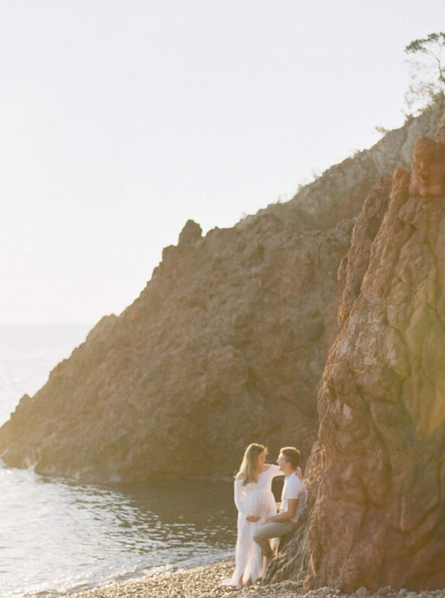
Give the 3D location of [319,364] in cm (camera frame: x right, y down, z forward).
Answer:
(391, 265, 3271)

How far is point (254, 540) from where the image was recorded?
51.0 feet

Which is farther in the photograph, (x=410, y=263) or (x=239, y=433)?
(x=239, y=433)

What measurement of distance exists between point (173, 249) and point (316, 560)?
27.3 meters

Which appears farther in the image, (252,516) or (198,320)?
(198,320)

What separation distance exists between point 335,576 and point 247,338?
21.8 meters

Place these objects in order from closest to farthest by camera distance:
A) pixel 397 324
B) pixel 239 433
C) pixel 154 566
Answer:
pixel 397 324
pixel 154 566
pixel 239 433

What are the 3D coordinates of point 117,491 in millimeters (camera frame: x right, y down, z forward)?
(-4067, 7427, 31430)

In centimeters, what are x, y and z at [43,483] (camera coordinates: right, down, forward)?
(-745, 765, 3380)

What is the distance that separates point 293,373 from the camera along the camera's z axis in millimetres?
33407

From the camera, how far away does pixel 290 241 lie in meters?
35.6

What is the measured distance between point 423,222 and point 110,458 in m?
24.1

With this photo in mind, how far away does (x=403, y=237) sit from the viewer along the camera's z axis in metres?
13.1

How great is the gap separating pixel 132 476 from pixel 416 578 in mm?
22595

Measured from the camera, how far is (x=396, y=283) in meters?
12.8

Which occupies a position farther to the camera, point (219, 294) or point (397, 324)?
point (219, 294)

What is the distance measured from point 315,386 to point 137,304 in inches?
406

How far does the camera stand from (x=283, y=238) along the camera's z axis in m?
35.9

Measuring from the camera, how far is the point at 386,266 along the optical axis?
13113mm

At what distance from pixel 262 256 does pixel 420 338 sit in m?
24.3

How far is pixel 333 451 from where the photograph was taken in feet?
43.6

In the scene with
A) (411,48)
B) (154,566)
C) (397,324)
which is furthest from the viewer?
(411,48)

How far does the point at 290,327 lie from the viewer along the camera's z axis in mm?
33619
